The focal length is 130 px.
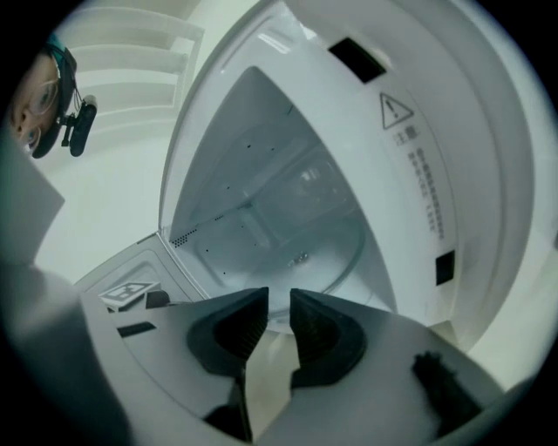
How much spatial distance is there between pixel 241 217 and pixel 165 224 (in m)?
0.21

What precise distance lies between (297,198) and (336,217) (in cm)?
11.0

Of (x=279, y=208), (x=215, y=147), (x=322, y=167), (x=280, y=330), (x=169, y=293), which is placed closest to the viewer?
(x=215, y=147)

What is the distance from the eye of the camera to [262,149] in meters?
0.18

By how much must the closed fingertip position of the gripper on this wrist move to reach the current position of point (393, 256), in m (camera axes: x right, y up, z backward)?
(0.061, 0.036, 0.056)

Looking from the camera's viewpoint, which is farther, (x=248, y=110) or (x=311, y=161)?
(x=311, y=161)

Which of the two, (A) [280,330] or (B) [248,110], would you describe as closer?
(B) [248,110]

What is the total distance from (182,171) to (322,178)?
27.0cm

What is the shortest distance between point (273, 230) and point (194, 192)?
11.86 inches

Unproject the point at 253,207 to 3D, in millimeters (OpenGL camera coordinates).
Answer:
(-82, 43, -394)

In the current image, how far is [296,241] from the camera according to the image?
0.36 metres

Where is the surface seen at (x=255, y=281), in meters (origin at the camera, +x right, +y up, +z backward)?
(-0.055, -0.134, -0.277)

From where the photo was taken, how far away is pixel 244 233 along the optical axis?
1.177 feet

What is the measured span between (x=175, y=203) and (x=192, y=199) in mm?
19

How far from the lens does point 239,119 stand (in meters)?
0.07

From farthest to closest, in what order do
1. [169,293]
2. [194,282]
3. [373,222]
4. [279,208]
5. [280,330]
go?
[279,208] > [194,282] > [169,293] > [280,330] > [373,222]

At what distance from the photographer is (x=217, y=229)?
0.964 feet

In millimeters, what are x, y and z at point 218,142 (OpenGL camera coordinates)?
(-43, 56, -79)

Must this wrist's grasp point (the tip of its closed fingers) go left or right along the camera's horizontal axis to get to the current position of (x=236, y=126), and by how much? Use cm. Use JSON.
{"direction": "left", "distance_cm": 2.3}

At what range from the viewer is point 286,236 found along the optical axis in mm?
397

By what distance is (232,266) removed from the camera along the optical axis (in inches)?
11.56

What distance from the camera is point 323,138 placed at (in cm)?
4.5

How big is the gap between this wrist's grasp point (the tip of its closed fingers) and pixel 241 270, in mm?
227

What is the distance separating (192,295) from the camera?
0.19 m

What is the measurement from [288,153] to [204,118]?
0.21 meters

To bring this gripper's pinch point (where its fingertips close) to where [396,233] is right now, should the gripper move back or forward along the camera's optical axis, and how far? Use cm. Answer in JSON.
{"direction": "back", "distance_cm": 6.0}

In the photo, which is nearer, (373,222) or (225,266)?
(373,222)
